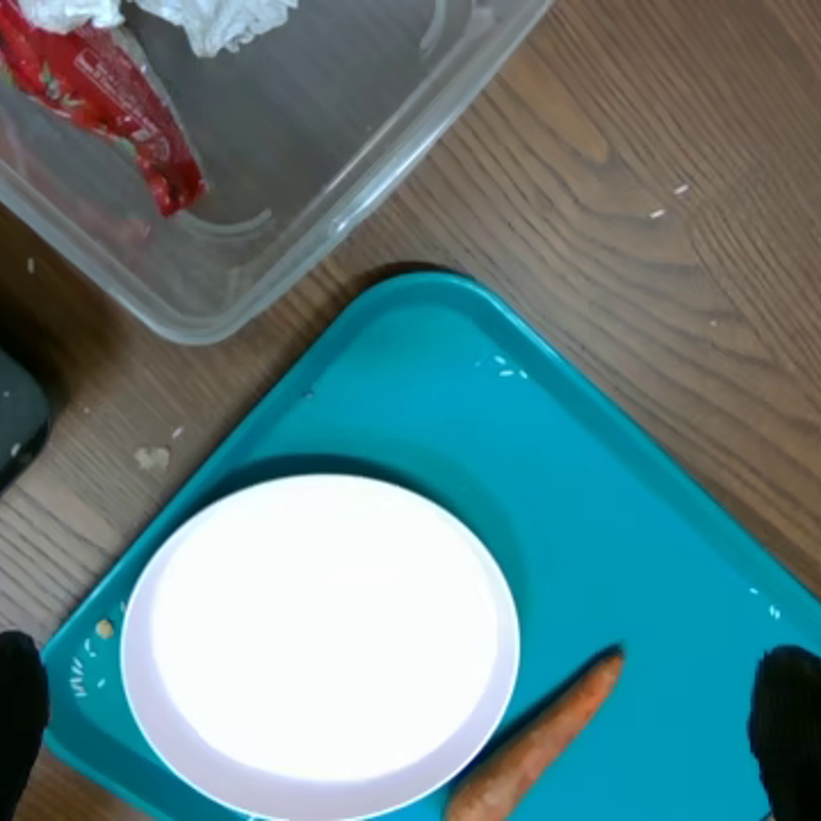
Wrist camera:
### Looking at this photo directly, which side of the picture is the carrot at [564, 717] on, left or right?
right

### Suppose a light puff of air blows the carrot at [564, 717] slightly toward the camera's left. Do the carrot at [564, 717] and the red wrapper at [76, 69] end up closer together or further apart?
closer together

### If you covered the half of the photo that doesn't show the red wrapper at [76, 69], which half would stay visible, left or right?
left

